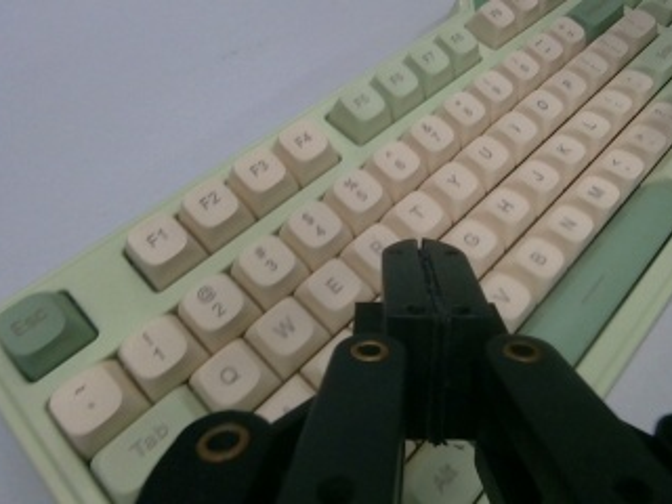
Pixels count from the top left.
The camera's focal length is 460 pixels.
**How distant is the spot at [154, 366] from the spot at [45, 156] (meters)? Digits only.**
0.141

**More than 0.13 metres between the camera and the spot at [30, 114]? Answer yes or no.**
Yes.

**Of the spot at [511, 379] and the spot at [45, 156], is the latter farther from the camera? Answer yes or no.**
Yes.

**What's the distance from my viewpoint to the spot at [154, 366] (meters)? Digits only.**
0.121

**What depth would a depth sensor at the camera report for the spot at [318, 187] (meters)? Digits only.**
0.157

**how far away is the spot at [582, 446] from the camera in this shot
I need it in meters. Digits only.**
0.048

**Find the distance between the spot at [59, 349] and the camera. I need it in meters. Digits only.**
0.126

